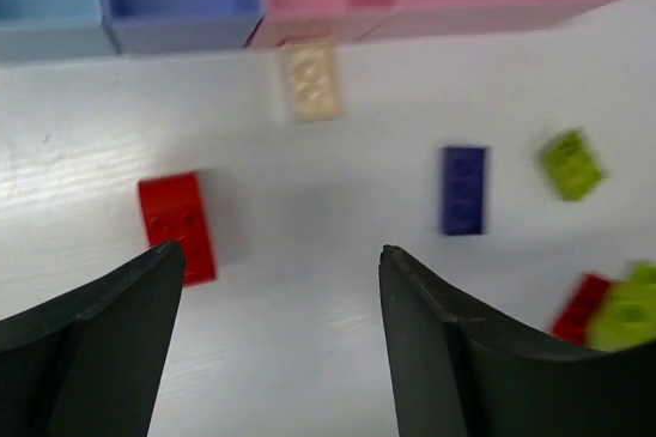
Q: If a robot sorting these two by position mixed up its rule and ordered them right-to-left instead of left-to-right, which comes first, the green brick located at (x=575, y=173) or the blue-purple brick located at (x=463, y=208)?
A. the green brick
B. the blue-purple brick
A: A.
Q: Which way should the green brick located at (x=575, y=173) slide to get farther from the centre of the photo, right or left?
A. right
B. left
A: A.
